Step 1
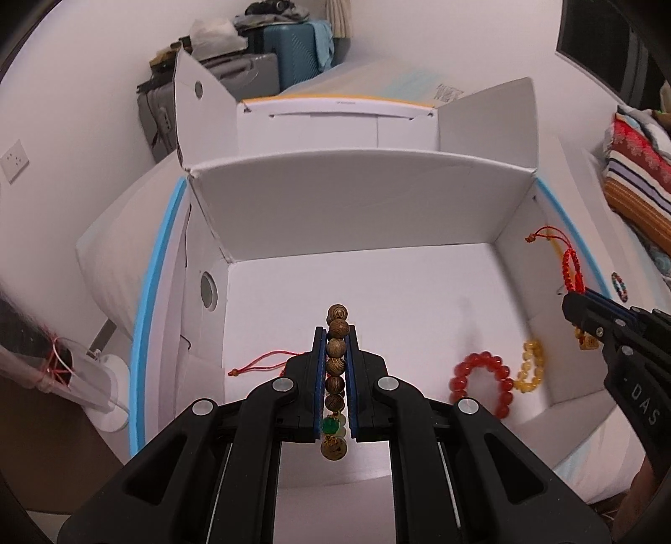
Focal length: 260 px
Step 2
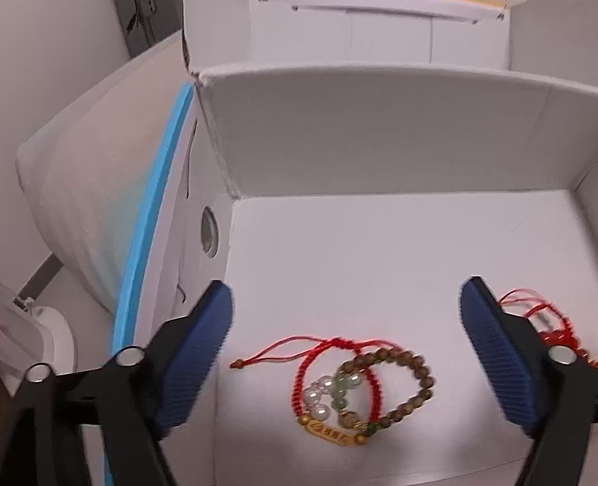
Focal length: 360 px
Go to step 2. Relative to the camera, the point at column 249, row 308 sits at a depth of 0.25 meters.
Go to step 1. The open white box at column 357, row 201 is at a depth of 0.22 meters.
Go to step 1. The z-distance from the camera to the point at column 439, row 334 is 0.23 meters.
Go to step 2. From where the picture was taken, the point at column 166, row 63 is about 0.41 meters away.
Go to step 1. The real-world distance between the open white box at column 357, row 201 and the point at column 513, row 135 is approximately 0.22 meters.
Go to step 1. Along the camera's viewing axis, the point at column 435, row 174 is 0.20 meters out.
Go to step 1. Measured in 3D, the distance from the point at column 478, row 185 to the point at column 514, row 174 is 0.05 meters.
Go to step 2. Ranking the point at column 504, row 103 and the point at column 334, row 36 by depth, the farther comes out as the point at column 334, row 36.
